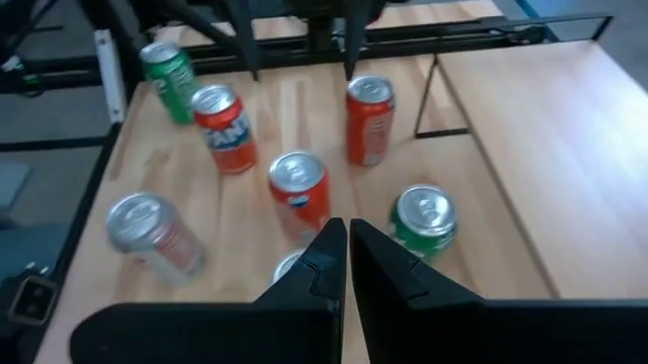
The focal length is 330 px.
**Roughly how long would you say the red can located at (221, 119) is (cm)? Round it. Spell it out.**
Twelve centimetres.

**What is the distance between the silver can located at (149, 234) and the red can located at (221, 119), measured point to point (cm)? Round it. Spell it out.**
Sixteen centimetres.

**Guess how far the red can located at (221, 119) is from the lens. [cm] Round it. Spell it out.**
Forty centimetres.

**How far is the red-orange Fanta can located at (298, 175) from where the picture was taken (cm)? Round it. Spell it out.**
Thirty-three centimetres.

